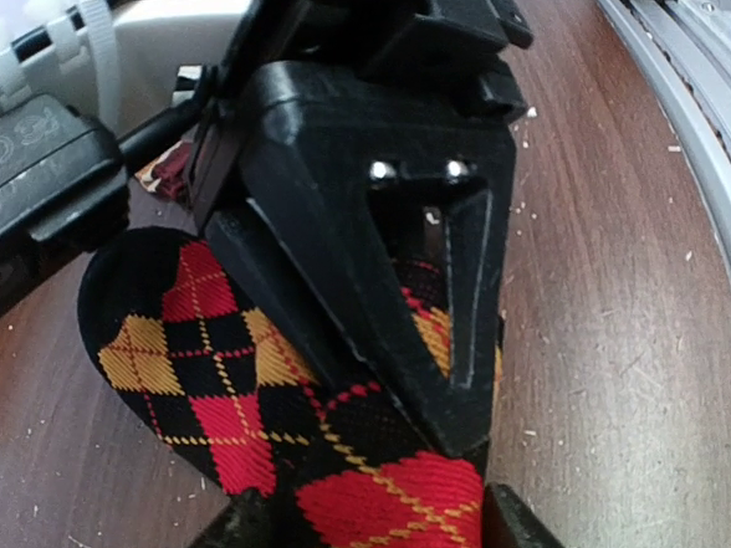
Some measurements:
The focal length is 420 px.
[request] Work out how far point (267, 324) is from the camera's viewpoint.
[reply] The camera is 4.9 in from point (267, 324).
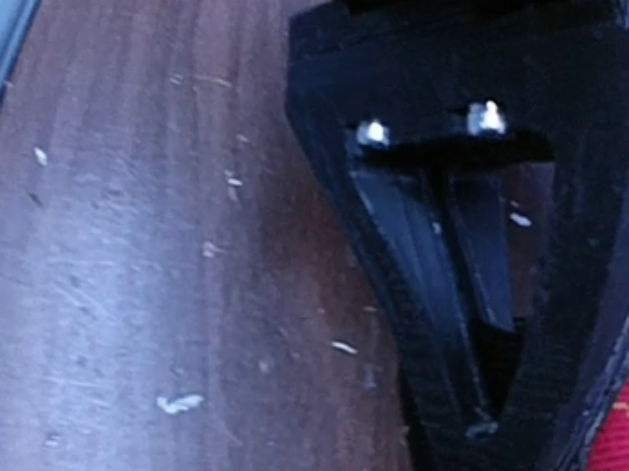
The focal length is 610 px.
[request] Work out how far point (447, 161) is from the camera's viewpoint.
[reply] The camera is 3.9 in from point (447, 161).
